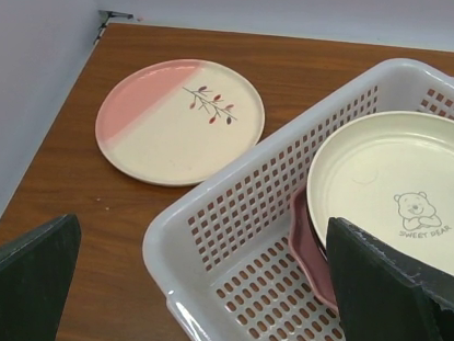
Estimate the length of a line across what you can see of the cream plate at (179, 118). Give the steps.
True size ≈ 20.5 cm
Edges: (112, 164), (242, 77)
Apparent size = √((242 − 112)² + (164 − 77)²) = 156 px
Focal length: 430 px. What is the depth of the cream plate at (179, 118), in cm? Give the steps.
Depth = focal length × true size ÷ apparent size = 430 × 20.5 ÷ 156 = 56.5 cm
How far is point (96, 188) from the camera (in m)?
0.486
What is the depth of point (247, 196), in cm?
38.8
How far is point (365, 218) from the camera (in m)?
0.363
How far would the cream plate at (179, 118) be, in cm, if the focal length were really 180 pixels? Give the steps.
Depth = focal length × true size ÷ apparent size = 180 × 20.5 ÷ 156 = 23.7 cm
